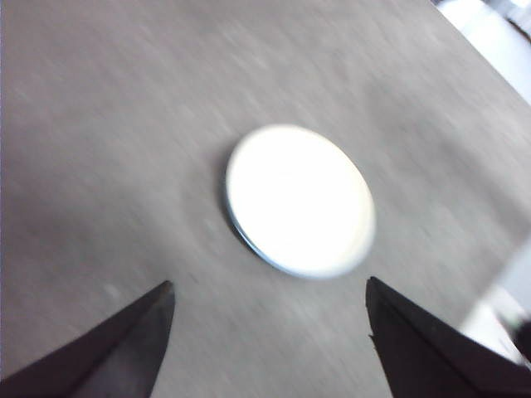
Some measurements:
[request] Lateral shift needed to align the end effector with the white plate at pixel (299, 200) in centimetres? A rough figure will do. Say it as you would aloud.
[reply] Four centimetres right
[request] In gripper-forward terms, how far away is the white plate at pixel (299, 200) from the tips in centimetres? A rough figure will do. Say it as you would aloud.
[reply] Thirty-seven centimetres
